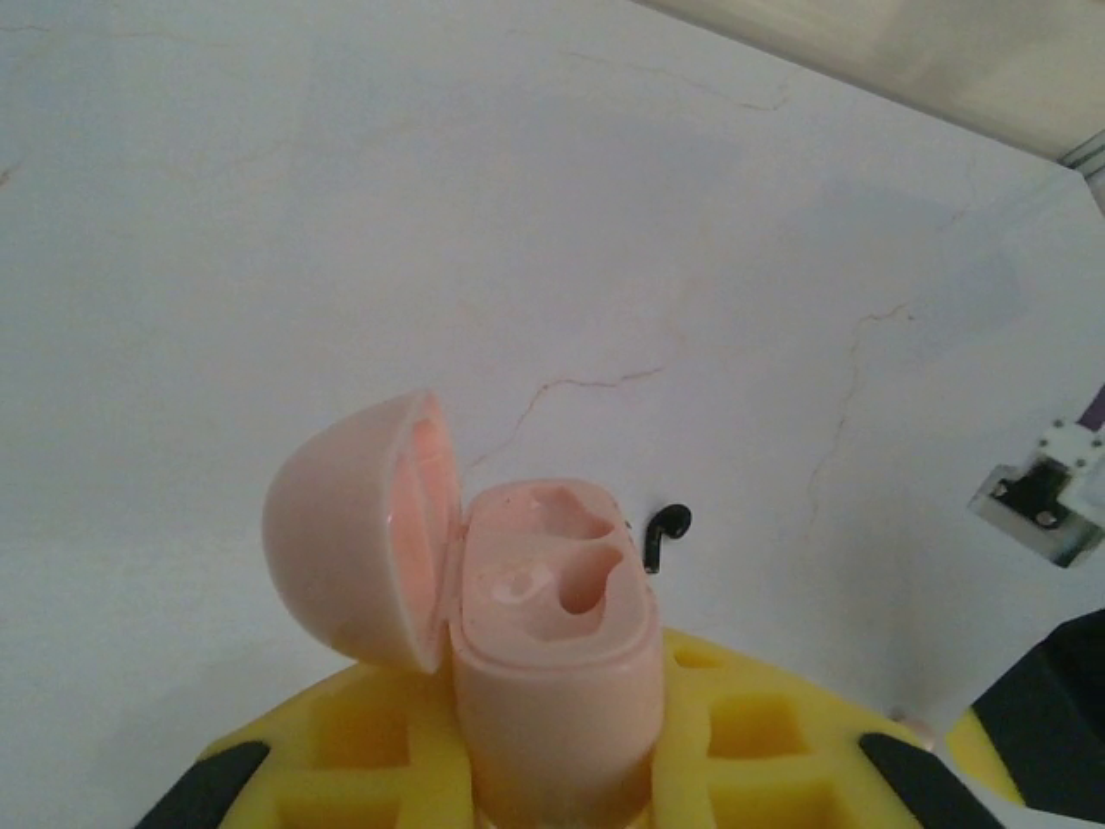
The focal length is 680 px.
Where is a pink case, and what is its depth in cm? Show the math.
Location: (536, 582)
Edge pixels: (328, 428), (648, 758)
Apparent span = √((648 − 328)² + (758 − 428)²) = 460 px
Physical span ≈ 4.5 cm
Distance from the camera = focal length × physical span / apparent span = 680 × 4.5 / 460 = 6.7 cm
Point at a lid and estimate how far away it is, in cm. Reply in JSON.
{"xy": [363, 508], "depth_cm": 5.8}
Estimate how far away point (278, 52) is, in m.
0.308
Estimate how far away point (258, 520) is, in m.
0.227
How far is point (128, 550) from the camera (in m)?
0.208
